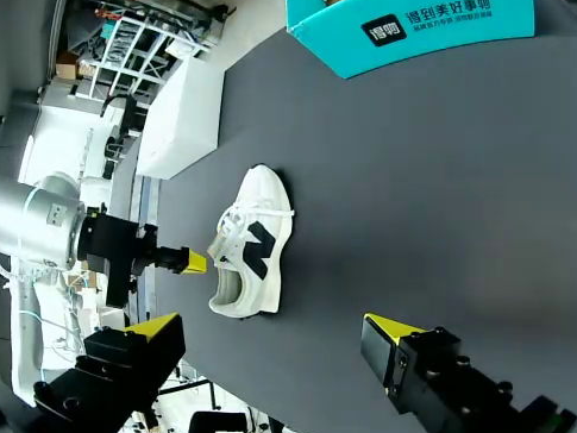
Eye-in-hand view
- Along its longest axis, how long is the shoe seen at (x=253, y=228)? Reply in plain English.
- At its longest, the shoe seen at (x=253, y=228) measures roughly 11.1 inches.
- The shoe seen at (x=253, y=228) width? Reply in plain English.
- The shoe seen at (x=253, y=228) is roughly 4.8 inches across.
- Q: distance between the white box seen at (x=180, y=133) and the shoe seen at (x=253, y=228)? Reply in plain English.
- The segment joining the white box seen at (x=180, y=133) and the shoe seen at (x=253, y=228) has a length of 14.2 inches.
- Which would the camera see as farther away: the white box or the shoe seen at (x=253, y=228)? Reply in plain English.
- Of the white box and the shoe seen at (x=253, y=228), the more distant from the viewpoint is the white box.
